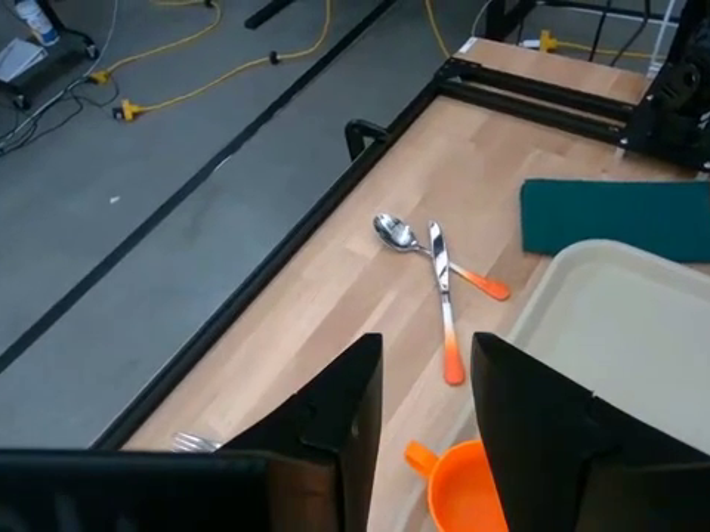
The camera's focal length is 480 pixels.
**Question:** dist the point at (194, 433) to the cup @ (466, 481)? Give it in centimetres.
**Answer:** approximately 30.5 centimetres

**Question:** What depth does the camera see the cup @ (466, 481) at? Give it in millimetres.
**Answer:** approximately 423 millimetres

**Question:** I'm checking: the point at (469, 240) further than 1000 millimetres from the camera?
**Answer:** no

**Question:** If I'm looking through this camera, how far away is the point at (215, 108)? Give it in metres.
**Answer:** approximately 2.481 metres

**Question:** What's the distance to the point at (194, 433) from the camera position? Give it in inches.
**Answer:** approximately 21.3 inches

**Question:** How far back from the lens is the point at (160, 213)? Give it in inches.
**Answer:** approximately 81.6 inches

